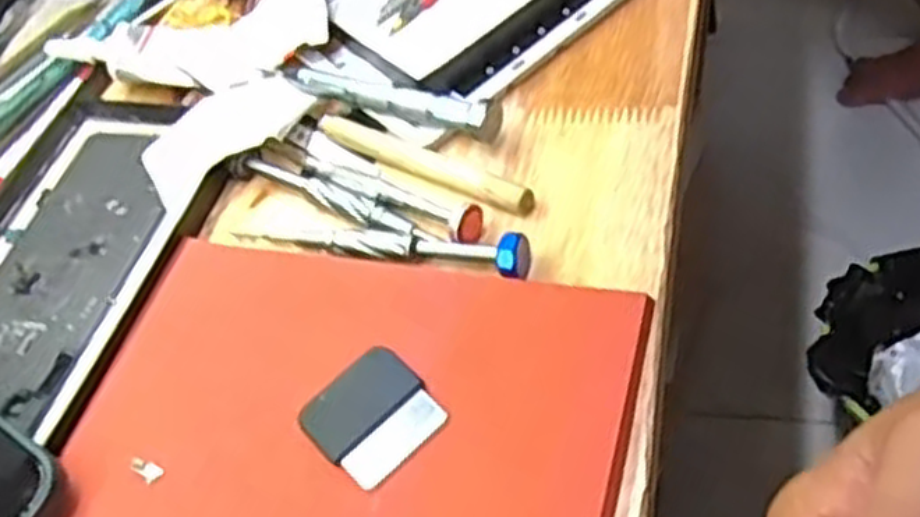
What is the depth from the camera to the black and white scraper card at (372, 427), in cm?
33.9
